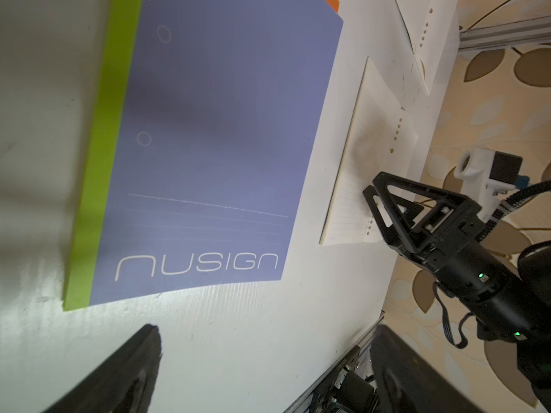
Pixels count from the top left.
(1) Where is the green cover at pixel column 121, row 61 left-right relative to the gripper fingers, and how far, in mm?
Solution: Left 65 mm.
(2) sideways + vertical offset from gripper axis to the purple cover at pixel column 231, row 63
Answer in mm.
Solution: Left 22 mm / up 97 mm.
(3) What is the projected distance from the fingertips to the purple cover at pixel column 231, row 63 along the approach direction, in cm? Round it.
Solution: 10 cm.
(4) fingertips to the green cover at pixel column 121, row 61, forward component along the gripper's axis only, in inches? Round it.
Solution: 2 in.
